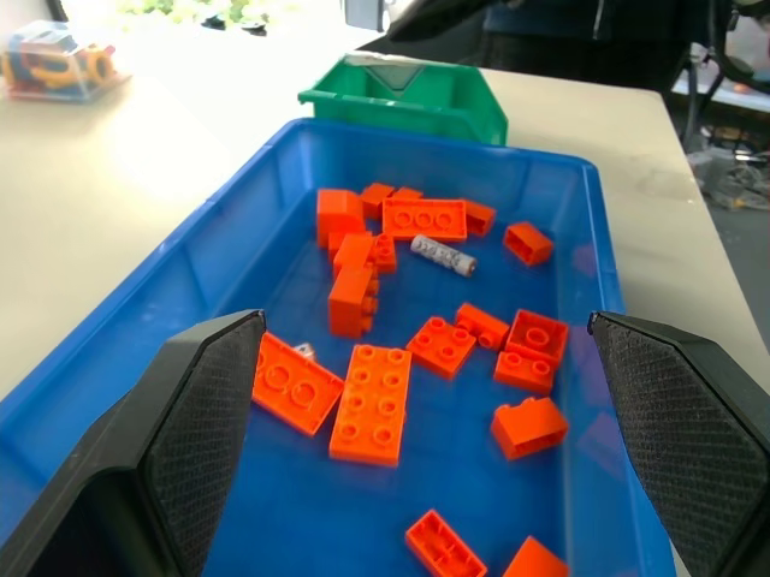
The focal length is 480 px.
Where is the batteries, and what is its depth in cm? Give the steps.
Pixel: (444, 256)
Edges: (412, 241), (474, 269)
Size in pixels = √((474 − 412)² + (269 − 241)²) = 68 px
True size ≈ 4.6 cm
Distance = focal length × true size ÷ size in pixels = 480 × 4.6 ÷ 68 = 32.5 cm
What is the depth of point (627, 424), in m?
0.086
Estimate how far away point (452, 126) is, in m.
0.354
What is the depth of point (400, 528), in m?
0.195
